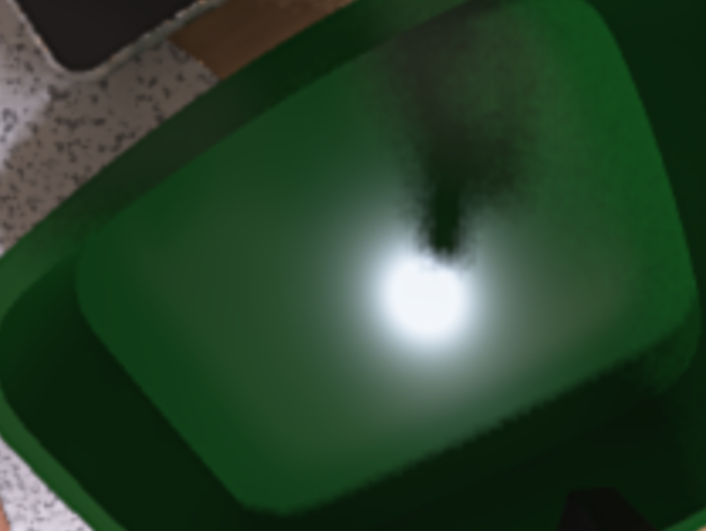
How far does the tray at pixel (x=423, y=295) lie from the point of view of this shot? Roughly is fine. 14 centimeters.
Camera distance of the surface at (x=113, y=194)? Roughly is fine. 9 centimeters.
From the viewpoint of this shot, is the surface at (x=488, y=150) under 10 centimeters away? Yes or no? No.
Report the point-to-point distance between the tray at pixel (x=423, y=295) and the surface at (x=481, y=96). Roughly is fine. 5 centimeters.
